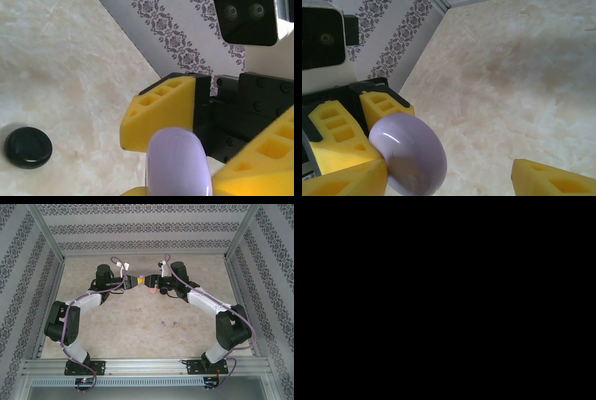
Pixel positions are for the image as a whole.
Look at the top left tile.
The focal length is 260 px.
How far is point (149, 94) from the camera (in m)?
0.17
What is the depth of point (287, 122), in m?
0.11
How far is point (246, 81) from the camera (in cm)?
16.8
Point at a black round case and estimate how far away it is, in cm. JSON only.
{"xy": [28, 147], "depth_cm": 27.8}
